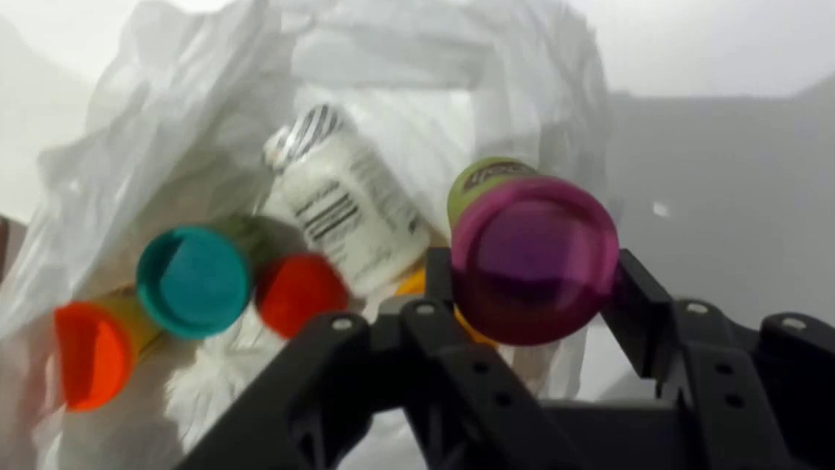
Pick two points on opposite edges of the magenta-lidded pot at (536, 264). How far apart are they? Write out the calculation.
Physical size ≈ 4.8 cm
Edges: (450, 256), (618, 246)
Size in the image = √((618 - 450)² + (256 - 246)²) = 168 px
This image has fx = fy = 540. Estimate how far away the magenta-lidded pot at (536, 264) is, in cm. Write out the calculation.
Distance from the camera = focal length × physical size / size in the image = 540 × 4.8 / 168 = 15.4 cm
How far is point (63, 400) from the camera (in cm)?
24.3
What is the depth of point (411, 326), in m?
0.118
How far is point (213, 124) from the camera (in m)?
0.250
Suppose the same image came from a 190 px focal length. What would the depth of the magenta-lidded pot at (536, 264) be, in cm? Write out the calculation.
Distance from the camera = focal length × physical size / size in the image = 190 × 4.8 / 168 = 5.4 cm
